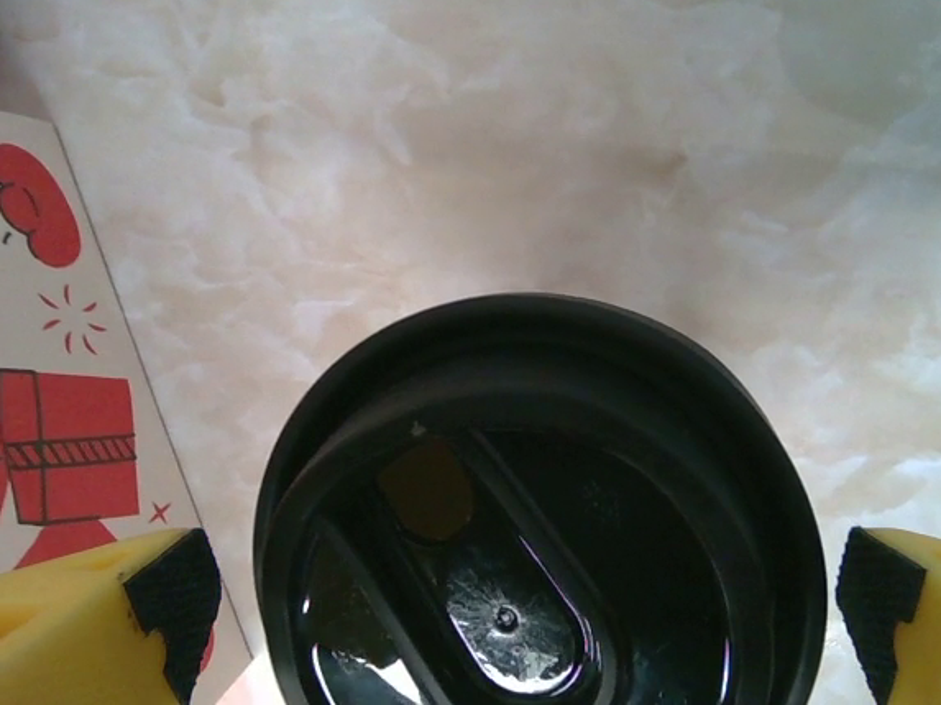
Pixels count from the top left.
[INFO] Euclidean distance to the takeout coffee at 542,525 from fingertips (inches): 0.4
